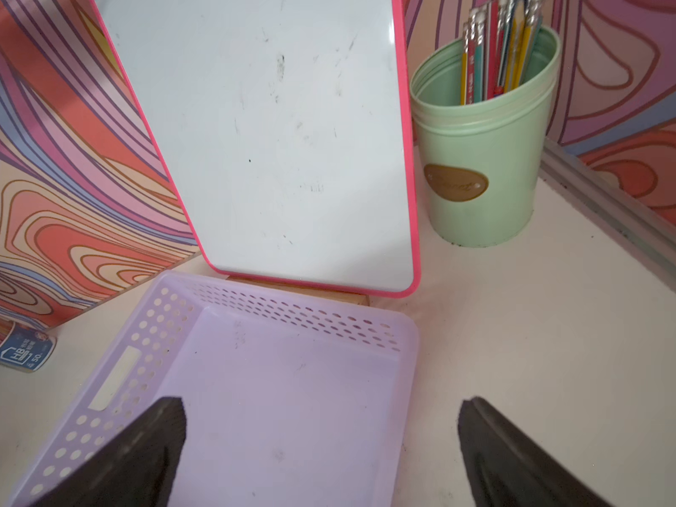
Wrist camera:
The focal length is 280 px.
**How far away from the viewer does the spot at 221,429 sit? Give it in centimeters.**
30.7 centimeters.

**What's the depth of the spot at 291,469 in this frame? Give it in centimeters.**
26.2 centimeters.

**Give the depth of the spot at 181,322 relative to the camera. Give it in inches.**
15.5 inches.

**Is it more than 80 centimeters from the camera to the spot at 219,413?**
No.

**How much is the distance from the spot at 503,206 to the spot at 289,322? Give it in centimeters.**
25.2 centimeters.

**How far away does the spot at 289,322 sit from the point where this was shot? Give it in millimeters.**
330 millimeters.

